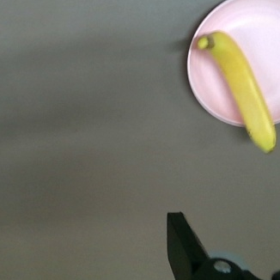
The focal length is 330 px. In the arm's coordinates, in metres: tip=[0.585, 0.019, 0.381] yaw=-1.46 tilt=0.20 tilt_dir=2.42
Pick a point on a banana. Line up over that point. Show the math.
Banana: pixel (241, 89)
Where the gripper would land: (118, 75)
Offset right in the image ≈ 0.176 m
Offset up in the image ≈ -0.010 m
Image right, in the arm's axes = (cos(yaw), sin(yaw)) = (cos(-1.46), sin(-1.46)) = (0.111, -0.994)
Image up, in the arm's axes = (-sin(yaw), cos(yaw)) = (0.994, 0.111)
Move = offset right × image right + offset up × image up = 0.176 × (0.111, -0.994) + (-0.010) × (0.994, 0.111) = (0.010, -0.176) m
Target = tip + move = (0.585, 0.019) + (0.010, -0.176) = (0.595, -0.157) m
Length of the move = √(0.010² + (-0.176)²) = 0.176 m
Lined up already (within 0.02 m)? 0.176 ≥ 0.02, so no
